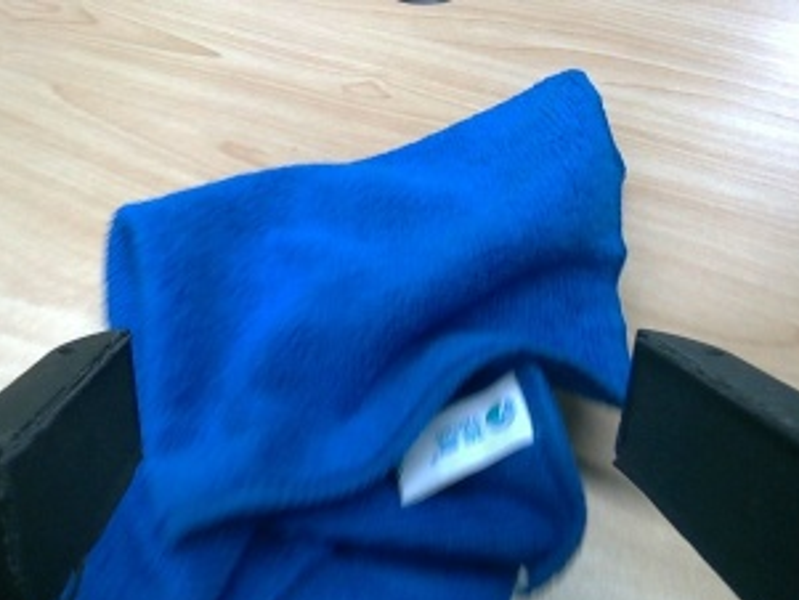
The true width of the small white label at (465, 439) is 0.015 m.
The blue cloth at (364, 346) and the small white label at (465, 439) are 0.032 m apart.
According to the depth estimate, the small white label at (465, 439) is 0.132 m from the camera.
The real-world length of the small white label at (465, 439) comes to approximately 0.034 m.
